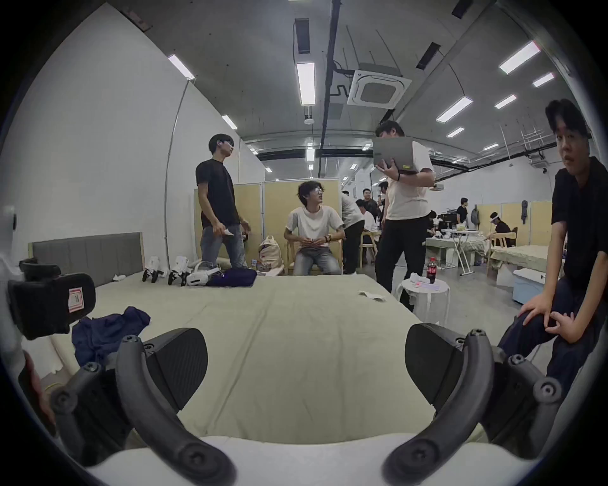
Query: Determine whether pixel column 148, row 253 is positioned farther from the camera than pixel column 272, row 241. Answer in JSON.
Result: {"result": false}
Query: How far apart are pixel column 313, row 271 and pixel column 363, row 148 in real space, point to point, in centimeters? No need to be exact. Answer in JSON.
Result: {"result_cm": 679}
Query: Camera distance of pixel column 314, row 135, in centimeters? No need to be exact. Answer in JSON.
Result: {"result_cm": 657}
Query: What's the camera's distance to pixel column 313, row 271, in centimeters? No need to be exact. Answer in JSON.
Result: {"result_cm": 172}
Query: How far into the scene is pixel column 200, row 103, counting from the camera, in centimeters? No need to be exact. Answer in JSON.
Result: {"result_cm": 201}
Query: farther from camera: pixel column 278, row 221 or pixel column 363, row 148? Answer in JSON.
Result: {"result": "pixel column 363, row 148"}
